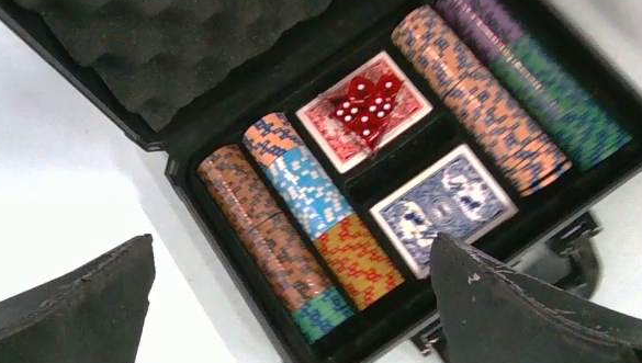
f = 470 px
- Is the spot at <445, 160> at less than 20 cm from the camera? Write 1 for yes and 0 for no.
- 0
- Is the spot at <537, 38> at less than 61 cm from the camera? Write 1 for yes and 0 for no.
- 1
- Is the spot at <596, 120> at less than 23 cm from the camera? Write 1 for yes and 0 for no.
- 0
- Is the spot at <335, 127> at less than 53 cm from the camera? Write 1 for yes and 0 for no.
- 1
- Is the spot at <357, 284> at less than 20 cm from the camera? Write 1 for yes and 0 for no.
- 0
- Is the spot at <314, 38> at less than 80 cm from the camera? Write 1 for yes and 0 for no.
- 1
